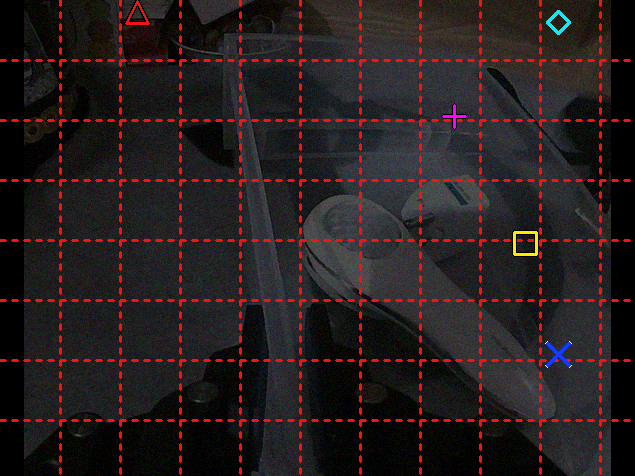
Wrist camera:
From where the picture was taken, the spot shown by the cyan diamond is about 380 millimetres away.
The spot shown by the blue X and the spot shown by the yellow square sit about 68 millimetres from each other.
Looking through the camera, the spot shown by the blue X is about 179 millimetres away.
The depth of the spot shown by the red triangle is 199 millimetres.
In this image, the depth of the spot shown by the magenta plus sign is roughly 252 millimetres.
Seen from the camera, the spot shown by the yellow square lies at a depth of 209 millimetres.
